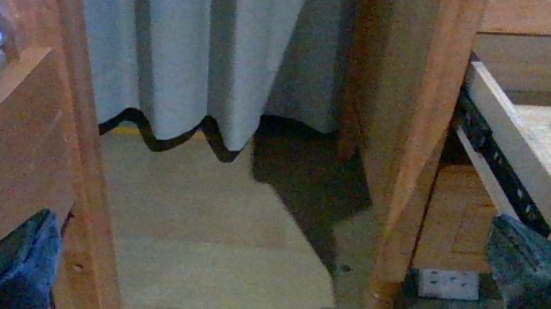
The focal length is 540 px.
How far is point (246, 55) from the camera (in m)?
0.850
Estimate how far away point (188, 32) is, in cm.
83.5
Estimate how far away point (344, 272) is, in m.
0.750
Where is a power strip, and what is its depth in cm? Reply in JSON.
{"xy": [436, 284], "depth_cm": 70.5}
